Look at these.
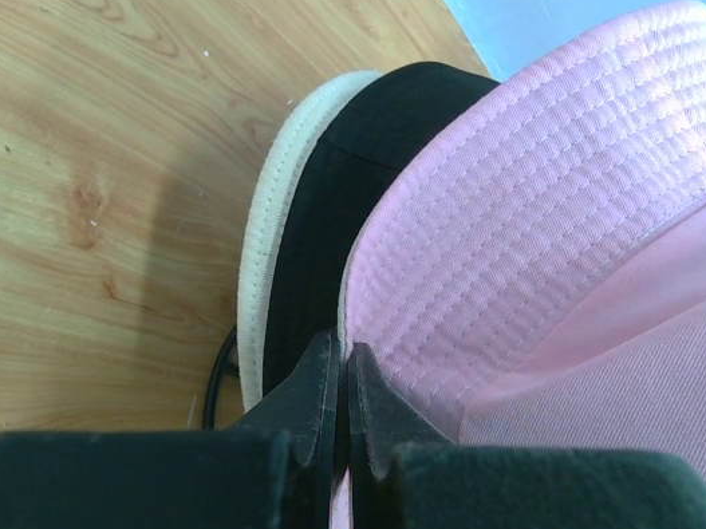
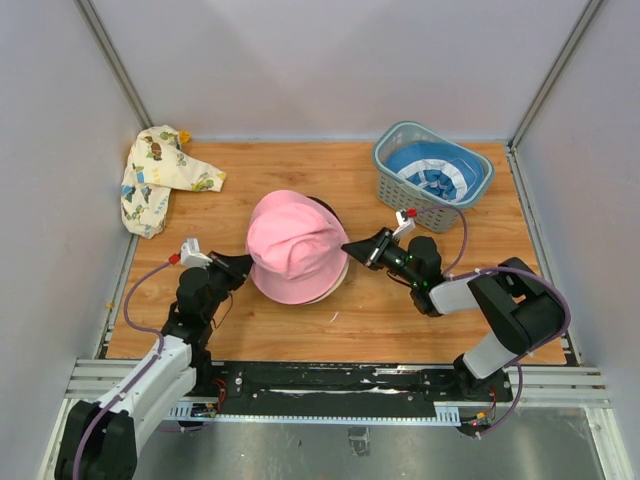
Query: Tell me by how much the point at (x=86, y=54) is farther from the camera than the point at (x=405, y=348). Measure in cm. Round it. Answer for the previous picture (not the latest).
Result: about 5 cm
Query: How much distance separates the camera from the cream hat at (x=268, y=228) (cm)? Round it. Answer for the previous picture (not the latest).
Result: about 16 cm
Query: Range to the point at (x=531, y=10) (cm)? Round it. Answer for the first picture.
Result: about 64 cm
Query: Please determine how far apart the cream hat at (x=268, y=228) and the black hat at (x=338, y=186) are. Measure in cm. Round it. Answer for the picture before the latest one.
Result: about 3 cm
